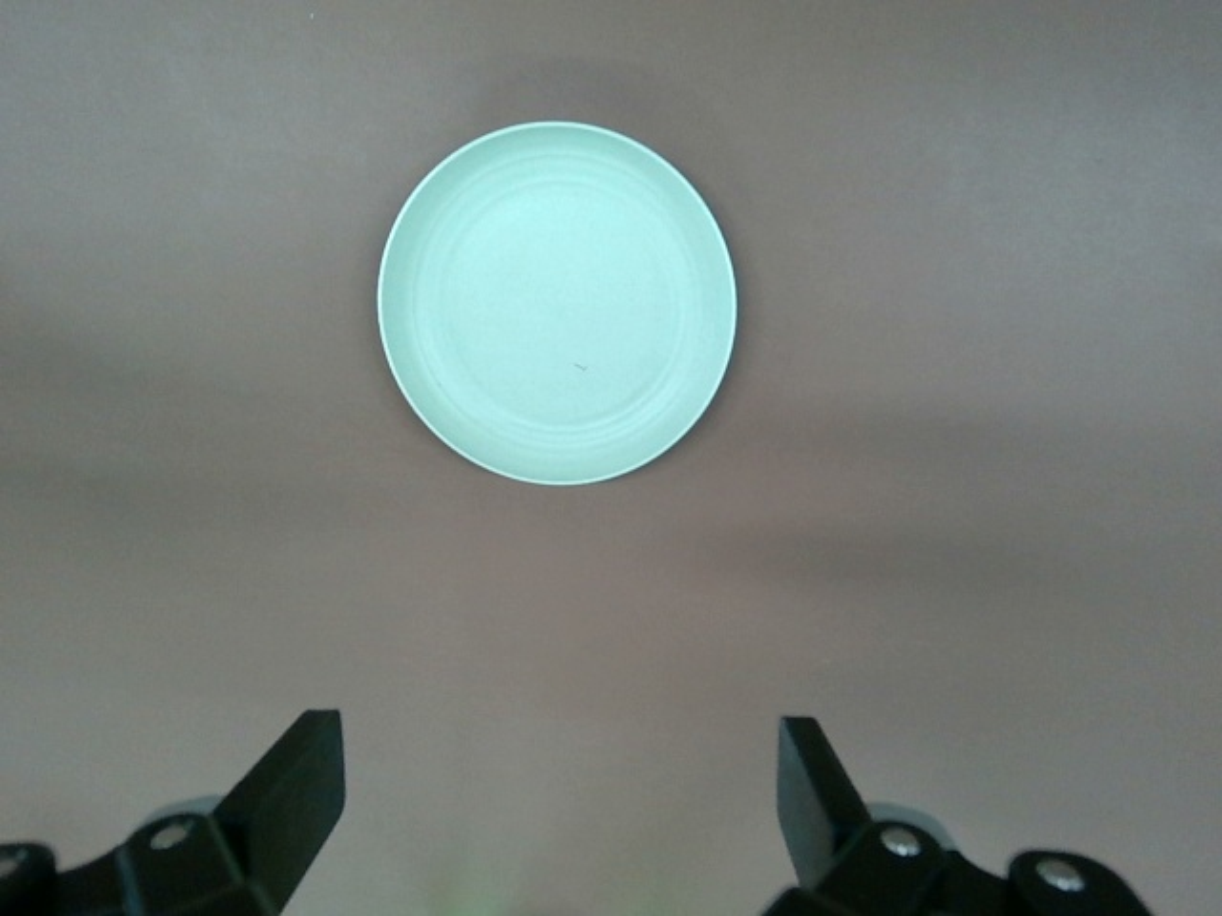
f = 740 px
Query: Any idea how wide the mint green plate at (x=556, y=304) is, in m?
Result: 0.230 m
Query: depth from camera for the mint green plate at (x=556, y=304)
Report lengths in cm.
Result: 48.6 cm
